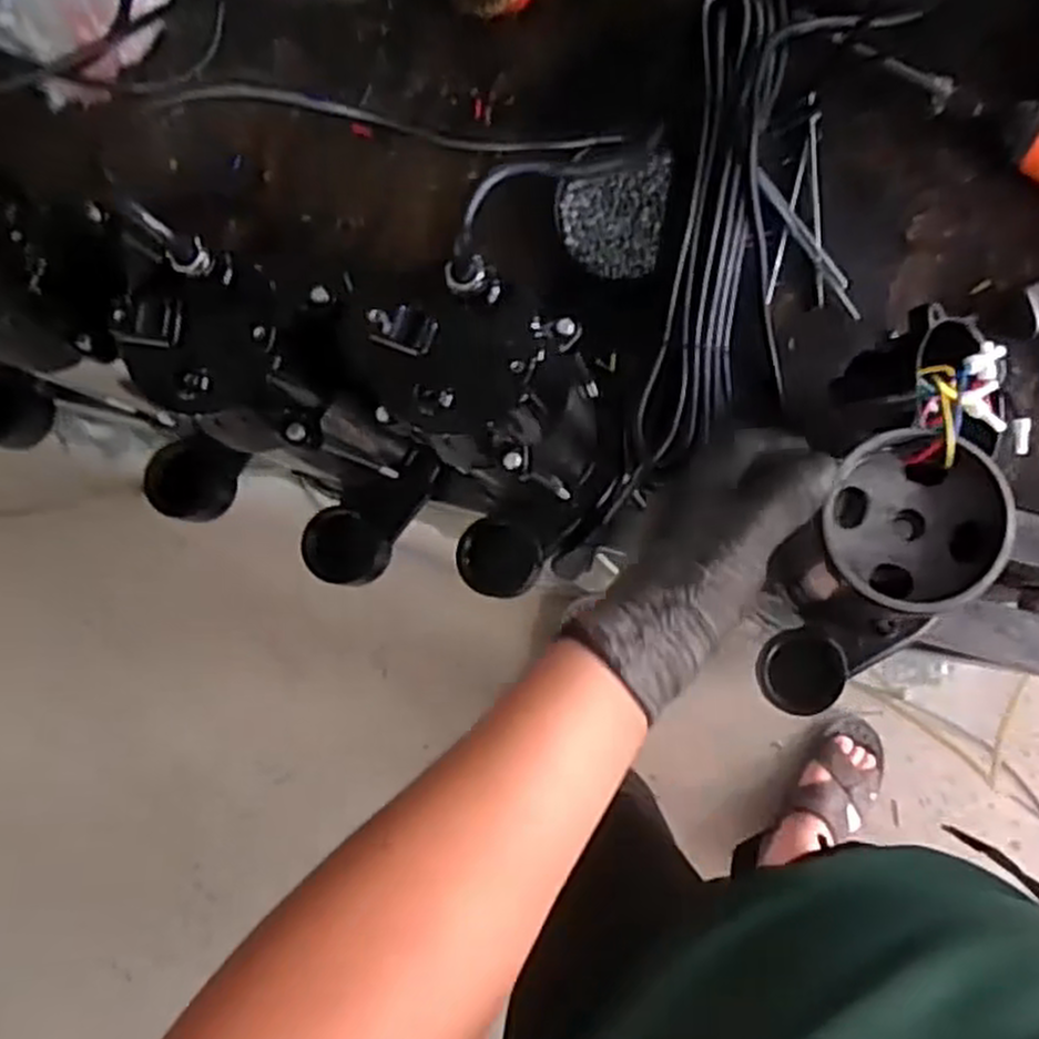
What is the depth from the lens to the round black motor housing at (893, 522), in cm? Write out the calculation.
Edges: (779, 555), (1011, 554)
Real size parallel to the image plane ≈ 11.5 cm
Size in pixels = √((1011 − 779)² + (555 − 554)²) = 232 px
Focal length ≈ 880 px
Depth = focal length × real size / size in pixels = 880 × 11.5 / 232 = 43.6 cm
